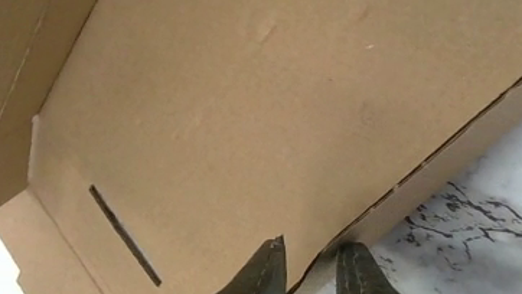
To bring the slit seen at column 95, row 193 to the horizontal middle of the image, push it to the right.
the on-screen vertical direction for getting the slit seen at column 95, row 193 to the box seen at column 323, row 16 is up
Which way the box seen at column 323, row 16 moves to reach the slit seen at column 95, row 193, left or right in the image: left.
